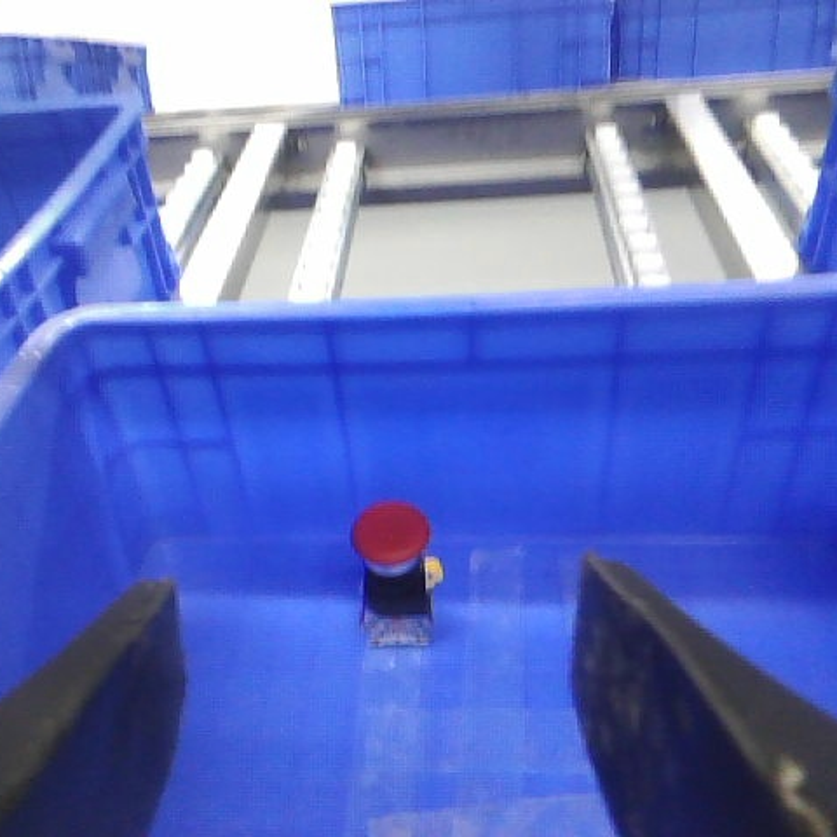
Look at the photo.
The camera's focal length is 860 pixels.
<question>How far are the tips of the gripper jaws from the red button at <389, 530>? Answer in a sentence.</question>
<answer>It measures 301 mm.</answer>
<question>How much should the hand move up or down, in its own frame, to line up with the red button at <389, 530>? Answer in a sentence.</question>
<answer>Go 135 mm down.</answer>
